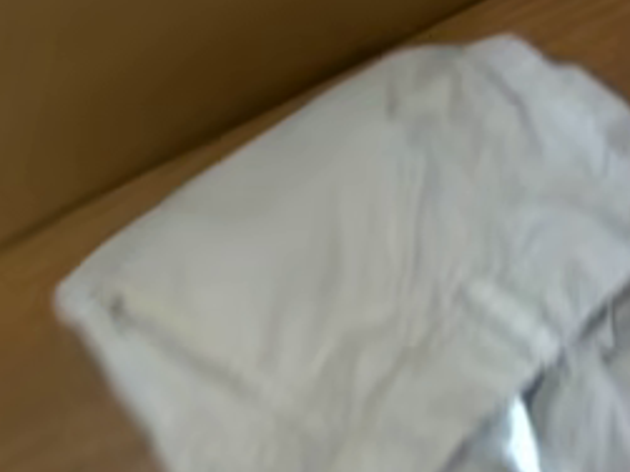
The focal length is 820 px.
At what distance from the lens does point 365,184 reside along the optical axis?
0.387 metres

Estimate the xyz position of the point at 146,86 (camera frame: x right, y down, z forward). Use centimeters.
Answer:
(-9.5, -8.3, 45.8)

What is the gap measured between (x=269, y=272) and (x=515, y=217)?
0.364 ft

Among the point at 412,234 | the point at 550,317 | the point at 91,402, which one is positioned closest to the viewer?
the point at 550,317

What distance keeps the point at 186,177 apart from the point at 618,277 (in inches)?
10.79

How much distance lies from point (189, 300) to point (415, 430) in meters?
0.119

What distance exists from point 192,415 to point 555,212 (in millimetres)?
179

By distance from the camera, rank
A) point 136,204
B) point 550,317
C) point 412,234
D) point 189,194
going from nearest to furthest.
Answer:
point 550,317
point 412,234
point 189,194
point 136,204

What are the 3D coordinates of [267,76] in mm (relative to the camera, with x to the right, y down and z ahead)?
(-30, -95, 503)

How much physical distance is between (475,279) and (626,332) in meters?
0.063

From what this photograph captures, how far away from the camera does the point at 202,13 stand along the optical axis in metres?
0.434

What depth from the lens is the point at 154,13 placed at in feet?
1.371

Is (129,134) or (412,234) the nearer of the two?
(412,234)

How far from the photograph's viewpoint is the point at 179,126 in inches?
19.82

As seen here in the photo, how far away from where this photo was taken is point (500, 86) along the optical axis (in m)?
0.391

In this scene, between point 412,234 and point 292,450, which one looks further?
point 412,234

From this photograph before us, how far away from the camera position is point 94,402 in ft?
1.522

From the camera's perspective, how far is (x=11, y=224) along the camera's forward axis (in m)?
0.501

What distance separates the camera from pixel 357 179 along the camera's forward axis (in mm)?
388

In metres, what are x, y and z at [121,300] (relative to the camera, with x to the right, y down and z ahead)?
(-0.093, 0.031, 0.381)

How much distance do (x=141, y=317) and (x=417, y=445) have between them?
0.453ft

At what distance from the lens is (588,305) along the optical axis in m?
0.341

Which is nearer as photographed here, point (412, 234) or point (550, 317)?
point (550, 317)
